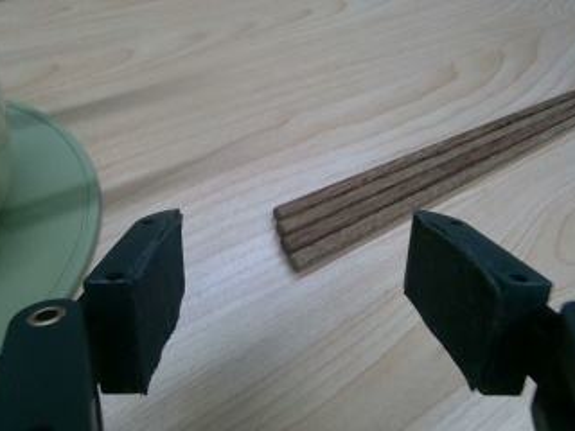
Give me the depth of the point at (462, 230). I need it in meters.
Approximately 0.090 m.
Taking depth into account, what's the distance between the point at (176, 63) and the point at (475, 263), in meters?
Approximately 0.201 m.
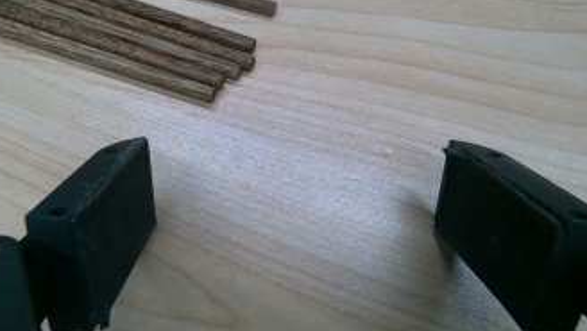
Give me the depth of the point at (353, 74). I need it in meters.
Approximately 0.125 m.
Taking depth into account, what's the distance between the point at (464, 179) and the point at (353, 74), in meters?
Approximately 0.055 m.
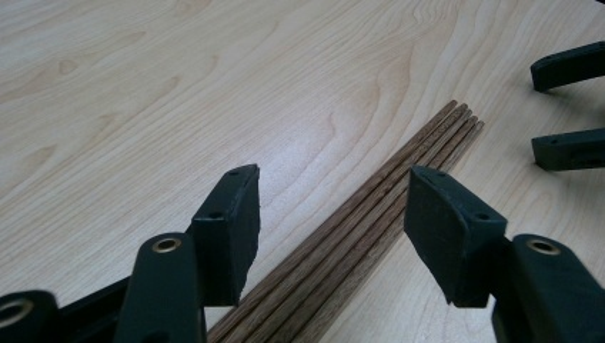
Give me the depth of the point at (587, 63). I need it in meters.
Approximately 0.207 m.
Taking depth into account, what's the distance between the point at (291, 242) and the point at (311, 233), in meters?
Approximately 0.011 m.
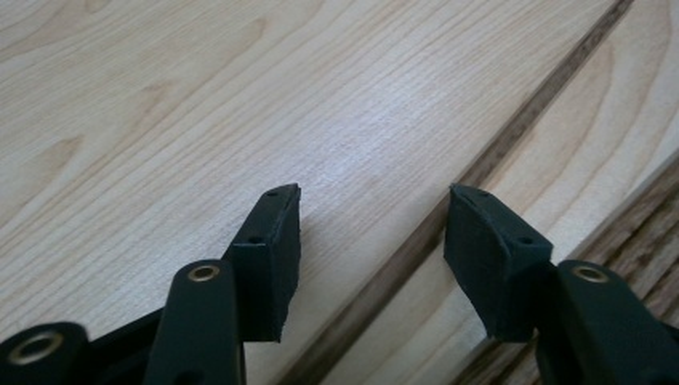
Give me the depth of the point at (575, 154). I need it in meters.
Approximately 0.120 m.
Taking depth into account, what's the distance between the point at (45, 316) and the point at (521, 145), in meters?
Approximately 0.160 m.
